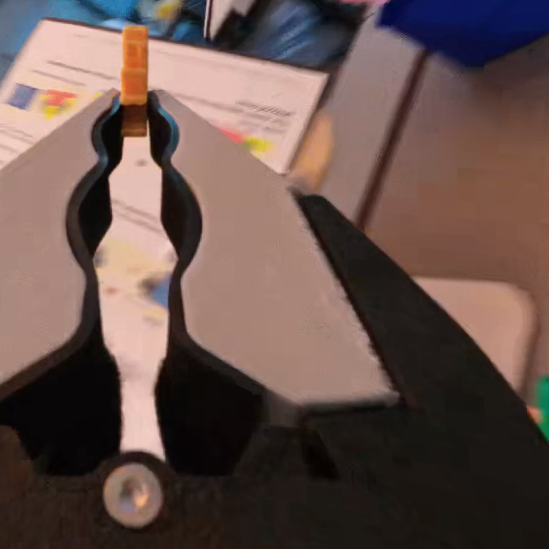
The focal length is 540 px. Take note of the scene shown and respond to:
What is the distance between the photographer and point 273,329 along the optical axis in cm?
7.7

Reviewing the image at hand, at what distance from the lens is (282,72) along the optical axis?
0.37 meters

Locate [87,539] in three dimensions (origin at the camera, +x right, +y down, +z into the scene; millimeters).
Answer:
(-18, 23, 52)

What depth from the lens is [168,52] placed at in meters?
0.40

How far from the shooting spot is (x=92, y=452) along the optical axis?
0.32 metres

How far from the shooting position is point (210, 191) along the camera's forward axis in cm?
9.6

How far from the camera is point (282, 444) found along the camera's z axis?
66 millimetres

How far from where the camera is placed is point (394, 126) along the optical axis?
1.989ft

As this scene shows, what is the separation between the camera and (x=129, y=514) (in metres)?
0.06

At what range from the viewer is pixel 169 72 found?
39.2 cm
